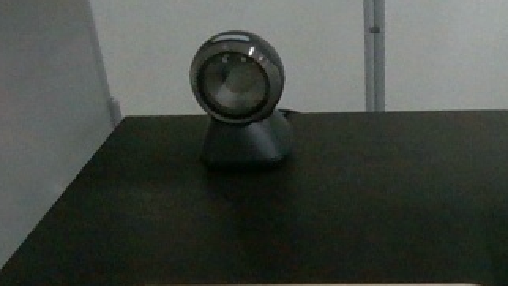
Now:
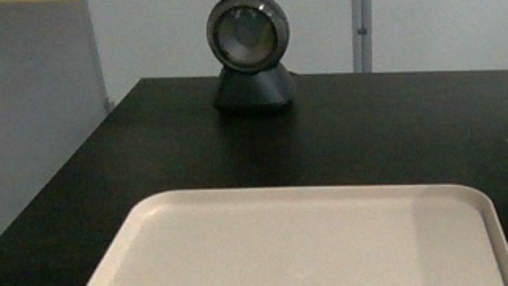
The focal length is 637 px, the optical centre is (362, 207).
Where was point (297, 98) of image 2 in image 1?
[294, 149]
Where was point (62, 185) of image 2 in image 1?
[21, 267]
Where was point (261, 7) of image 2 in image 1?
[250, 51]
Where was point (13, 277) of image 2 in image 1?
out of view
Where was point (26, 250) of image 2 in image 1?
out of view
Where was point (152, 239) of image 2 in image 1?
out of view
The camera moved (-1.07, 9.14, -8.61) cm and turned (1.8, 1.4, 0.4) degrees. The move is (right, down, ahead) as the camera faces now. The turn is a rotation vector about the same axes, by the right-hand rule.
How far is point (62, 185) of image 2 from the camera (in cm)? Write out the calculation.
Same point in image 1: (21, 267)
Lens distortion: small
Corrected for the turn = (21, 267) rotated by (-1.8, -1.4, -0.4) degrees = (0, 291)
Disparity in y = 291 - 185 = 106 px
Pixels from centre = 291 - 207 = 84 px
Depth = (focal length × move down - pixels from centre × move ahead) / disparity = (637 × 9.14 - 84 × (-8.61)) / 106 = (5822.18 - (-723.24)) / 106 = 6545.42 / 106 = 61.7 cm
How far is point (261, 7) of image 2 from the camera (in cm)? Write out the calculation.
Same point in image 1: (250, 51)
Lens distortion: small
Corrected for the turn = (250, 51) rotated by (-1.8, -1.4, -0.4) degrees = (234, 72)
Disparity in y = 72 - 7 = 65 px
Pixels from centre = 72 - 207 = -135 px
Depth = (focal length × move down - pixels from centre × move ahead) / disparity = (637 × 9.14 - (-135) × (-8.61)) / 65 = (5822.18 - 1162.35) / 65 = 4659.83 / 65 = 71.7 cm
